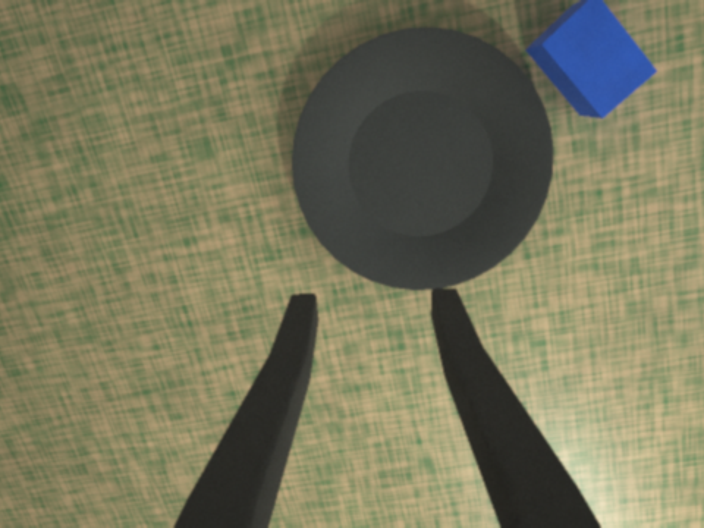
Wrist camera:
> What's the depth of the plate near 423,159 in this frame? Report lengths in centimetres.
42.2
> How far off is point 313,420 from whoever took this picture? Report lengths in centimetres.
51.6
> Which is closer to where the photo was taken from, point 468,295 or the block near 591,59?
block near 591,59
